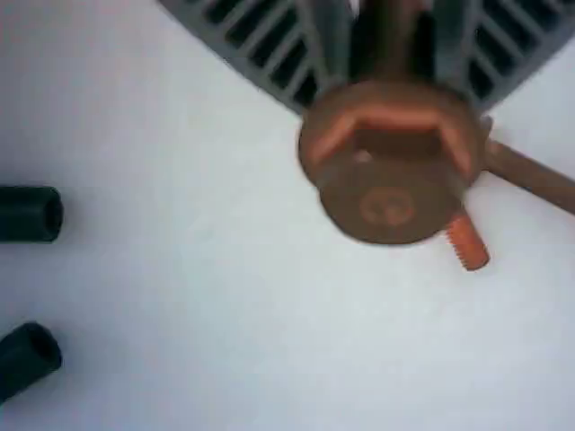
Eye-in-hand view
Prompt: Does the spot at pixel [109, 323] fall at a range of less than 26 in from the camera?
Response: yep

Prompt: What's the as-the-crow-flies distance from the spot at pixel [109, 323] to the spot at pixel [31, 407]? No need to be exact.
Response: 3 in

Prompt: Distance of the spot at pixel [58, 110] from camera < 20 in?
Response: yep

Prompt: So is the spot at pixel [407, 338] further from the camera than 19 in, would you say?
Response: nope

Prompt: From this vantage point, how far off is the spot at pixel [31, 407]? No need to be exact.
Response: 10 in

Prompt: At what distance from the camera does the spot at pixel [151, 134] appear? No need to be exact.
Response: 11 in

Prompt: How far does the camera sit from the spot at pixel [493, 416]? No need to be exact.
Response: 10 in

